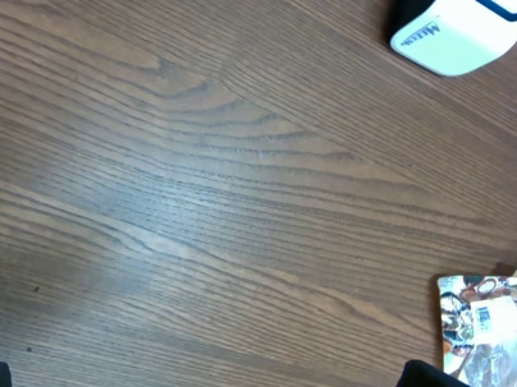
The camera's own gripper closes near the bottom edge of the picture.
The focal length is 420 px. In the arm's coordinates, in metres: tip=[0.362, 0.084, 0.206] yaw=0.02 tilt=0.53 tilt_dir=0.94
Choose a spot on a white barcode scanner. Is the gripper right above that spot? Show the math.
White barcode scanner: at (453, 33)
Going straight down, the gripper lands at: (95, 265)
Offset right in the picture ≈ 0.275 m
Offset up in the picture ≈ 0.185 m
Picture right, in the arm's axes = (cos(yaw), sin(yaw)) = (cos(0.02), sin(0.02)) = (1.000, 0.020)
Picture up, in the arm's axes = (-sin(yaw), cos(yaw)) = (-0.020, 1.000)
Move = offset right × picture right + offset up × picture up = 0.275 × (1.000, 0.020) + 0.185 × (-0.020, 1.000) = (0.271, 0.191) m
Goal = tip + move = (0.362, 0.084) + (0.271, 0.191) = (0.633, 0.275) m
Distance to move = √(0.271² + 0.191²) = 0.332 m
Lined up (within 0.02 m)? 0.332 ≥ 0.02, so no
